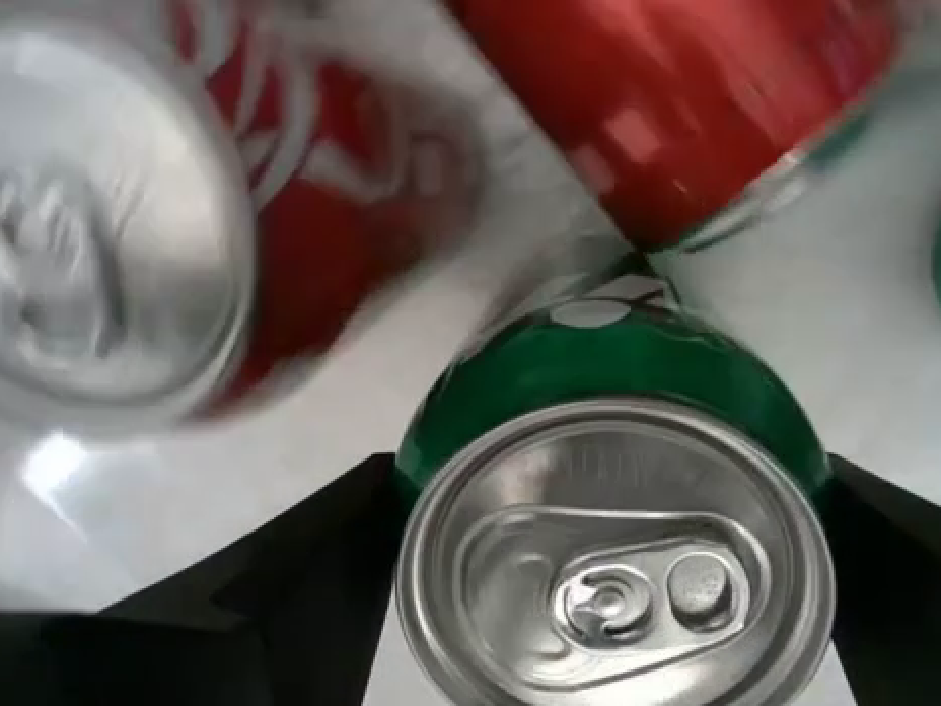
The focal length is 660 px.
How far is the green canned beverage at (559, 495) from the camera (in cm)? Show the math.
True size ≈ 4.8 cm
Edge pixels: (410, 495), (810, 495)
Apparent size = 810 − 410 = 400 px
Distance from the camera = focal length × true size / apparent size = 660 × 4.8 / 400 = 7.9 cm
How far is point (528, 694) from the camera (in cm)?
8.5
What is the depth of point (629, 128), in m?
0.119
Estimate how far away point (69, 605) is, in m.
0.269
